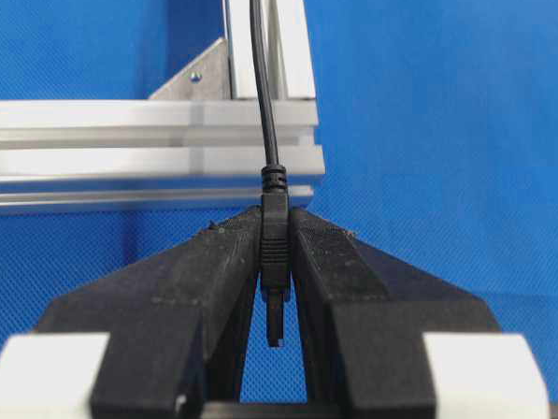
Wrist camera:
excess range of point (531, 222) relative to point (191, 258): 14 centimeters
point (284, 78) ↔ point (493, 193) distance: 10 centimeters
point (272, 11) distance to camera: 22 centimeters
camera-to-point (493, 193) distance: 24 centimeters
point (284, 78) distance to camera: 21 centimeters
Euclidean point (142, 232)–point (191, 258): 12 centimeters
